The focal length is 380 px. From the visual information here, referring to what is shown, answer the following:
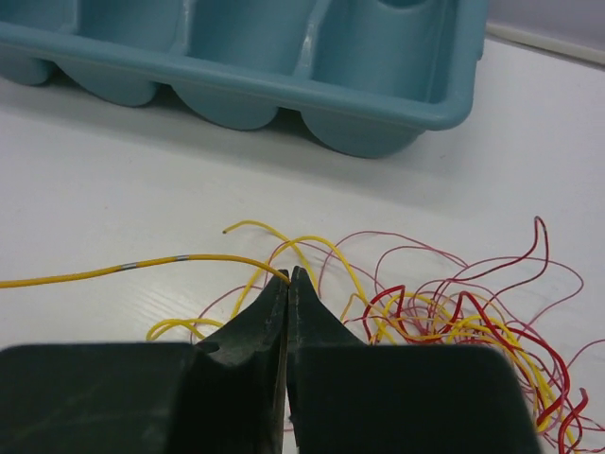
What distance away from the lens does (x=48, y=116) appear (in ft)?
1.230

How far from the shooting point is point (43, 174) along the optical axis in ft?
1.119

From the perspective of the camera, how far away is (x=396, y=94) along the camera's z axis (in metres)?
0.359

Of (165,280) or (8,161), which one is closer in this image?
(165,280)

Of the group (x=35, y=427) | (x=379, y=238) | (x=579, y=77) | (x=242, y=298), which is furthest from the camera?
(x=579, y=77)

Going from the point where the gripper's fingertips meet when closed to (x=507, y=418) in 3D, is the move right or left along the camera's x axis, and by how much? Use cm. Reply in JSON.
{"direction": "right", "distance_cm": 2.2}

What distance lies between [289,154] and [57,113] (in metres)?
0.245

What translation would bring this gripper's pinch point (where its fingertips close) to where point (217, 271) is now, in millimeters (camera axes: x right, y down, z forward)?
(-63, 14, 147)

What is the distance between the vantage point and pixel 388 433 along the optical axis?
0.096 ft

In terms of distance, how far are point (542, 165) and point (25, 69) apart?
504 millimetres

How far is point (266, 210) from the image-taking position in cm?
32.2

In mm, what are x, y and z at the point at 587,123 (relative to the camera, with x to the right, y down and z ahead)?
(281, -106, 367)

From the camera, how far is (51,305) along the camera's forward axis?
28.3 centimetres

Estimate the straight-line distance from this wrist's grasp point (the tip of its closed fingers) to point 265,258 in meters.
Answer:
0.154

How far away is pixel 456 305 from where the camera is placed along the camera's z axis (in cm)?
28.2

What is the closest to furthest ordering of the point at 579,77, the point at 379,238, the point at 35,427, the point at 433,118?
the point at 35,427, the point at 433,118, the point at 379,238, the point at 579,77

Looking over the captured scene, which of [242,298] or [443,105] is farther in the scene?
[242,298]

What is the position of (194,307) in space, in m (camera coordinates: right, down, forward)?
(-0.083, 0.059, 0.282)

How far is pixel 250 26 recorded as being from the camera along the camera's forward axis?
16.11 inches

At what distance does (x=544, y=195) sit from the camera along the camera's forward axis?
0.328 m

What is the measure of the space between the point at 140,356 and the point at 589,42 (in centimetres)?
55.9

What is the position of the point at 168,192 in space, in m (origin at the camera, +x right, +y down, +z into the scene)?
(-0.120, -0.033, 0.331)

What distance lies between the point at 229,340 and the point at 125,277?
9.86 inches

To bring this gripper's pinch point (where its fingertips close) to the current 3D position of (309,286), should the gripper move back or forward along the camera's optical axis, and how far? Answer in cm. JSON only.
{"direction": "back", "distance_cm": 2.8}

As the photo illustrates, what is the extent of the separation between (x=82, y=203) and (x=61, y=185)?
31mm

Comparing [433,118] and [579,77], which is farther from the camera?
[579,77]

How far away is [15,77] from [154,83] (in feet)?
0.559
